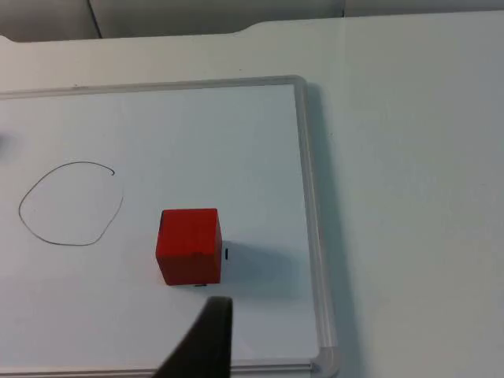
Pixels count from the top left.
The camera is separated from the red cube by 0.401 meters.
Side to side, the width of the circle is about 0.108 meters.
